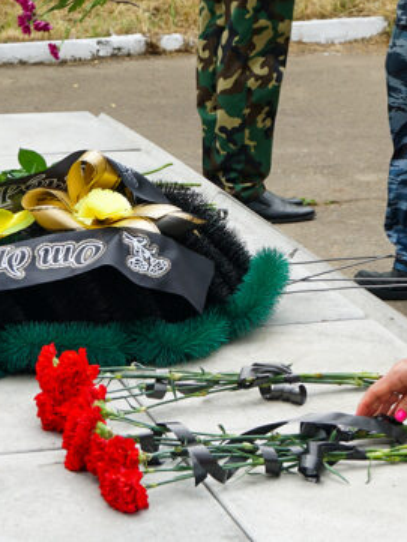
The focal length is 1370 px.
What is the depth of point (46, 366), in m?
2.354
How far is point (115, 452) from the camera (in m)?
2.027
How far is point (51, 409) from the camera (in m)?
2.293
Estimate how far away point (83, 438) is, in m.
2.131
